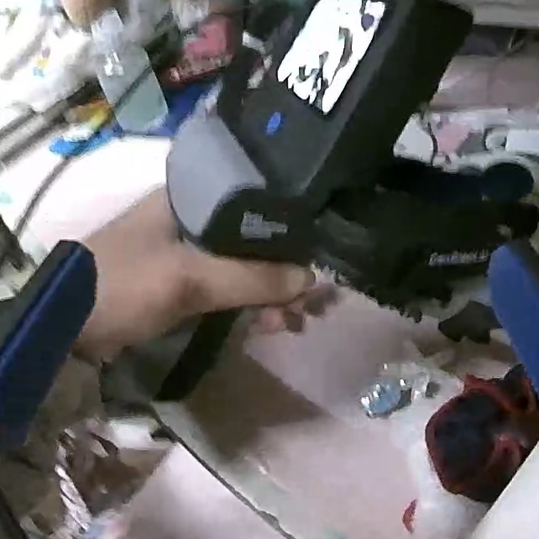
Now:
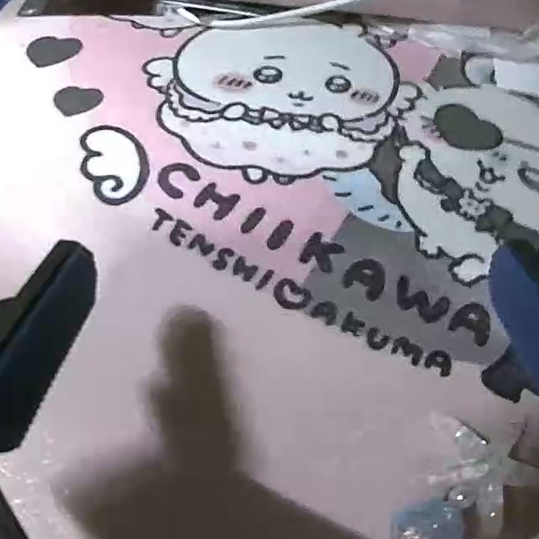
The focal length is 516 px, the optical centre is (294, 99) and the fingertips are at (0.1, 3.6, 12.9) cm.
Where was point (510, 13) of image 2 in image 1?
[522, 94]
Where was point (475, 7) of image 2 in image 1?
[496, 92]
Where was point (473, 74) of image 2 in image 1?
[490, 142]
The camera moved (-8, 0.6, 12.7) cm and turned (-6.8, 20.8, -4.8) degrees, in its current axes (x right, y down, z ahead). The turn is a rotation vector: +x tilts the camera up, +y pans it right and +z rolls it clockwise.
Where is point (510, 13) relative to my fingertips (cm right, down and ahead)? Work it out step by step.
Same point in image 1: (522, 94)
Lens distortion: significant, but it mostly cancels in the depth
Corrected for the turn = (522, 94) rotated by (6.8, -20.8, 4.8) degrees = (324, 45)
Shift in x = 324 - 510 = -186 px
Pixels from centre = 324 - 294 = 30 px
Depth = (focal length × move right - pixels from centre × move ahead) / shift = (516 × (-8) - 30 × 12.7) / (-186) = (-4128 - 381) / (-186) = -4509 / (-186) = 24.2 cm
Right of the camera ≈ 10.9 cm
Down from the camera ≈ -4.3 cm
Offset = (right, down, depth) - fingertips = (10.9, -4.3, 24.2) - (0.1, 3.6, 12.9) = (10.8, -7.9, 11.3) cm
Between the fingers? no
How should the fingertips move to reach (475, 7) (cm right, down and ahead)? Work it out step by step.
Same point in image 1: (496, 92)
Lens distortion: significant, but it mostly cancels in the depth
Corrected for the turn = (496, 92) rotated by (6.8, -20.8, 4.8) degrees = (302, 41)
Shift in x = 302 - 475 = -173 px
Pixels from centre = 302 - 294 = 8 px
Depth = (focal length × move right - pixels from centre × move ahead) / shift = (516 × (-8) - 8 × 12.7) / (-173) = (-4128 - 101.6) / (-173) = -4229.6 / (-173) = 24.4 cm
Right of the camera ≈ 9.1 cm
Down from the camera ≈ -4.6 cm
Offset = (right, down, depth) - fingertips = (9.1, -4.6, 24.4) - (0.1, 3.6, 12.9) = (9.0, -8.2, 11.5) cm
Between the fingers? no
